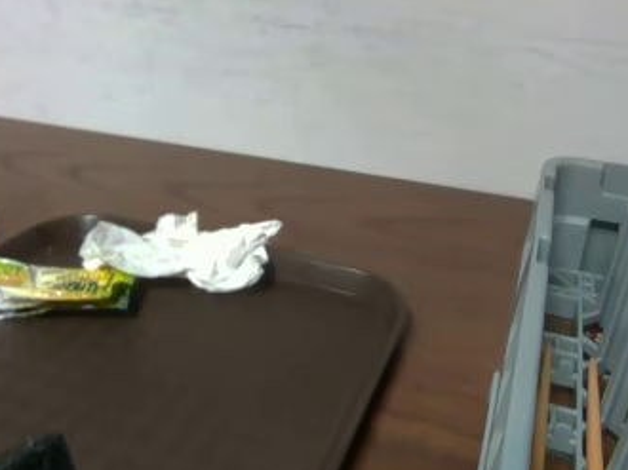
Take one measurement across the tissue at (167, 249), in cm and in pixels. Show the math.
Actual span ≈ 12.2 cm
Endpoints: (83, 242), (267, 258)
Span in pixels = √((267 − 83)² + (258 − 242)²) = 185 px
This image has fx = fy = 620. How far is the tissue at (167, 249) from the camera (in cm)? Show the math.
Distance from the camera = focal length × actual span / span in pixels = 620 × 12.2 / 185 = 40.9 cm
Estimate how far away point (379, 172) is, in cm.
62.9
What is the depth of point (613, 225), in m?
0.437
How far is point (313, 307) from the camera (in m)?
0.423
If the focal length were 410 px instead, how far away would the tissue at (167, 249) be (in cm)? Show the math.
Distance from the camera = focal length × actual span / span in pixels = 410 × 12.2 / 185 = 27.0 cm
